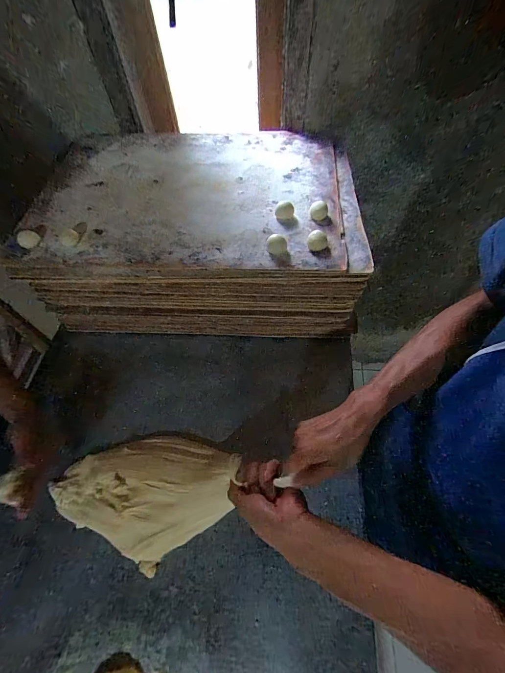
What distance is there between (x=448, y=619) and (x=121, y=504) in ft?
1.38

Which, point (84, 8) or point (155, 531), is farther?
point (84, 8)

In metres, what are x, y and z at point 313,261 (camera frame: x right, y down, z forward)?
(0.098, -0.121, 0.482)

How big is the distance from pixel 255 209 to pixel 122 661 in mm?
695

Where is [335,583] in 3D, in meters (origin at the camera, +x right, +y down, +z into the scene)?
(0.092, 0.273, 0.332)

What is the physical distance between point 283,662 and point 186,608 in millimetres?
138

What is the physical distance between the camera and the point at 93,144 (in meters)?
0.70

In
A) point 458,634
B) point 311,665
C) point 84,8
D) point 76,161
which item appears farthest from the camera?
point 76,161

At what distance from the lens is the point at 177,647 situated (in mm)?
385

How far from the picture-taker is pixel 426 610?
30.4cm

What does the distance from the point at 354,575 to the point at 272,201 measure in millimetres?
578

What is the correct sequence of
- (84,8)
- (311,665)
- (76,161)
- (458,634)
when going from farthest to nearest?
(76,161) → (84,8) → (311,665) → (458,634)

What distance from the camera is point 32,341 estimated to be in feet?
1.98

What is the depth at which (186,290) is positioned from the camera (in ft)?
1.76

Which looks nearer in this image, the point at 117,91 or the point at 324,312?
the point at 324,312

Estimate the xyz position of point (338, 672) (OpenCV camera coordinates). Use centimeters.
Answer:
(10.7, 41.5, 37.0)

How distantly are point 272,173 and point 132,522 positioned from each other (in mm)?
660

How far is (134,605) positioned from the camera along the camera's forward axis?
0.41 meters

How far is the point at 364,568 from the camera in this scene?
13.25 inches

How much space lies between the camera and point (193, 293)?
21.36 inches

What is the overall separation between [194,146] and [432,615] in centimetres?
86.8

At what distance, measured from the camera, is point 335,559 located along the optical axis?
1.133 ft
